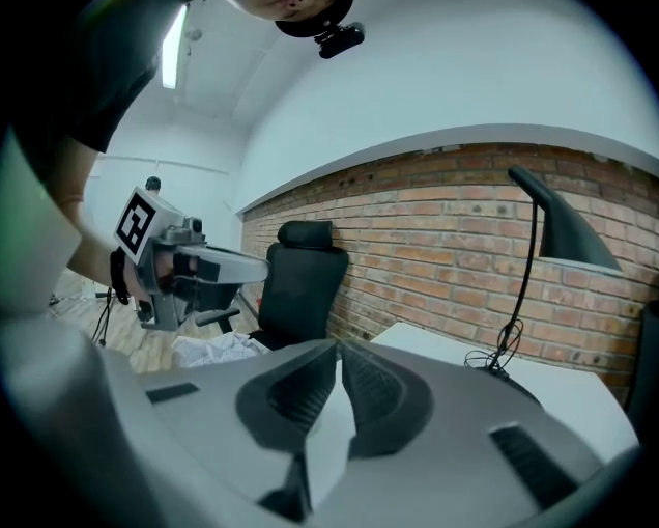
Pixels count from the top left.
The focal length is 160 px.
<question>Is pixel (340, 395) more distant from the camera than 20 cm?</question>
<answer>Yes</answer>
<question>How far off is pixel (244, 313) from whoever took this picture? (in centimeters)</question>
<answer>205.5 cm</answer>
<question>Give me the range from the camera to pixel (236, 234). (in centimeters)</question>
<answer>260.1 cm</answer>
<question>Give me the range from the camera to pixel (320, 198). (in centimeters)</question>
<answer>97.5 cm</answer>
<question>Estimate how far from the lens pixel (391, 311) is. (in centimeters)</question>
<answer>62.5 cm</answer>
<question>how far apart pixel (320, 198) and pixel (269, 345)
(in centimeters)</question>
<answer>93.6 cm</answer>
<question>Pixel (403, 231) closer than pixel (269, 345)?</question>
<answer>Yes</answer>
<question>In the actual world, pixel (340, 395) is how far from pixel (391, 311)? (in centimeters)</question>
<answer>43.2 cm</answer>
